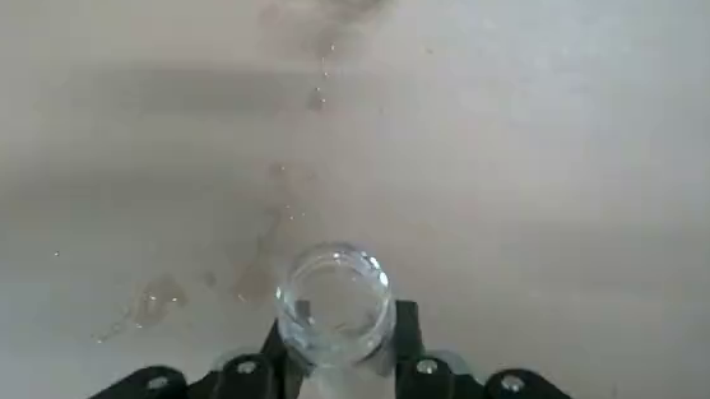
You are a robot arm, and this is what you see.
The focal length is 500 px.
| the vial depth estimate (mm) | 128 |
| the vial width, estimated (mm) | 31 |
